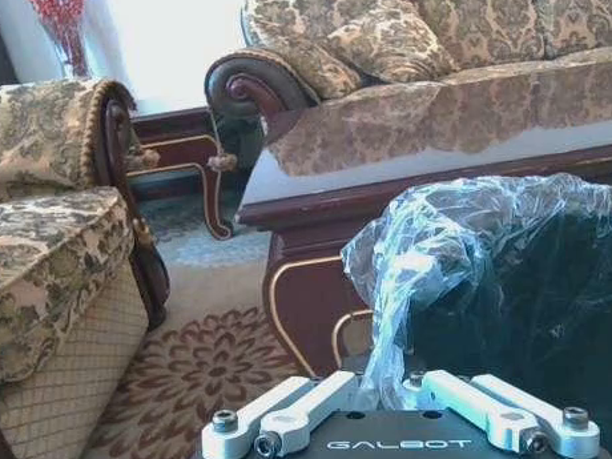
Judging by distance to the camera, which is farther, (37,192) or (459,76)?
(459,76)

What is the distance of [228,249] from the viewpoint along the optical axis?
1902mm

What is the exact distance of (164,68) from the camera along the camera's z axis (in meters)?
2.540

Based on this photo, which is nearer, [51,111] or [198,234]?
[51,111]

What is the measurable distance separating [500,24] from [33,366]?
2.130 metres

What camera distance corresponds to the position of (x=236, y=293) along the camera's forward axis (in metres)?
1.566

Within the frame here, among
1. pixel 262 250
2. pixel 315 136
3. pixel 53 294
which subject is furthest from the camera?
pixel 262 250

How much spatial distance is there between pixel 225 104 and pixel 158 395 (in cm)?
96.7

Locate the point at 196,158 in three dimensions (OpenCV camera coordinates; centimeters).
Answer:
(-38.0, -24.5, 187.8)

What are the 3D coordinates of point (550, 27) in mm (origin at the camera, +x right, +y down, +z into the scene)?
(1039, -864, 2158)

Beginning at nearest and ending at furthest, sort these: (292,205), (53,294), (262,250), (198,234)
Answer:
(292,205)
(53,294)
(262,250)
(198,234)

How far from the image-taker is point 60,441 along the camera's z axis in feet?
2.924

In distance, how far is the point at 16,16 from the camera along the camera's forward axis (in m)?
2.477

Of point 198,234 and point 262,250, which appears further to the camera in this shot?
point 198,234

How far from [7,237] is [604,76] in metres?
1.225

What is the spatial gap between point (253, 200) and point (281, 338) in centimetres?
21.0

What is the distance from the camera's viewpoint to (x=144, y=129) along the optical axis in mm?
1809

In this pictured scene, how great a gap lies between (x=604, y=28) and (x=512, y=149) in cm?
189.2

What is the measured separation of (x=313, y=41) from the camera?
6.578 feet

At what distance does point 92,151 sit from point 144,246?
0.957 ft

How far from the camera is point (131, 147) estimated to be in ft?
4.858

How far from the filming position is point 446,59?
2096mm

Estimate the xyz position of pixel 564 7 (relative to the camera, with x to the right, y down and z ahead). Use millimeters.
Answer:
(1089, -938, 2128)
